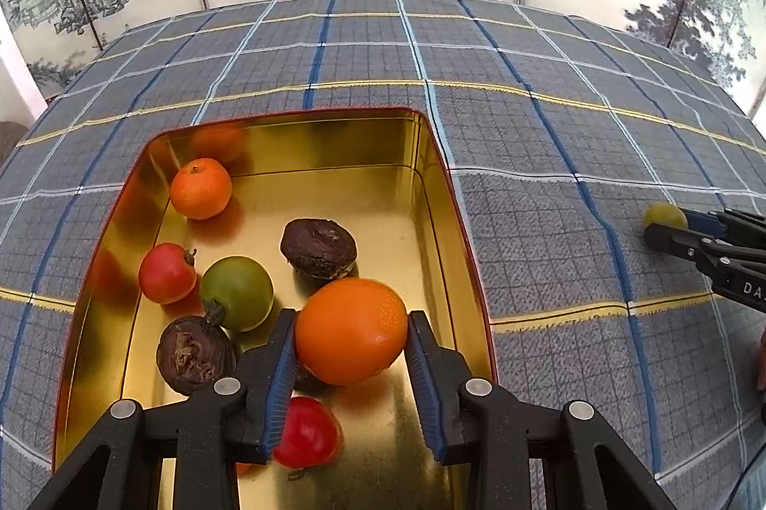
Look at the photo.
Is a small rightward camera yaw a good way to centre the lime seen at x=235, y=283?
[A] yes
[B] no
B
Say the lime is blown leftward. Does it drift toward the edge or the middle of the image?
[A] the middle
[B] the edge
B
